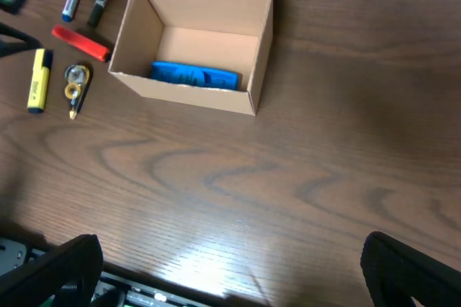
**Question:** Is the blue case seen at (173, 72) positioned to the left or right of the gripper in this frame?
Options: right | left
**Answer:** left

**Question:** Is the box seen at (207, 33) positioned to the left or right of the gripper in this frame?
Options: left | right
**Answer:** left

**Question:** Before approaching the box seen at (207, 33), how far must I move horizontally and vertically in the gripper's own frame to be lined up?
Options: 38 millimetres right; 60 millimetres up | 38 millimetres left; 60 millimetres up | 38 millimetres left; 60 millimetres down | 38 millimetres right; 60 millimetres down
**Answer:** 38 millimetres left; 60 millimetres up

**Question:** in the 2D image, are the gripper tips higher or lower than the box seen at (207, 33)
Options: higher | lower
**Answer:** lower

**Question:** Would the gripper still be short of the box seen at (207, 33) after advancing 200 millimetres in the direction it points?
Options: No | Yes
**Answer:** Yes

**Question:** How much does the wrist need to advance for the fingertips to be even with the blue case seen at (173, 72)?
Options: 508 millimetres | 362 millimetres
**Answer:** 362 millimetres

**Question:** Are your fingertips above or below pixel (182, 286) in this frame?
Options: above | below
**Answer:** above

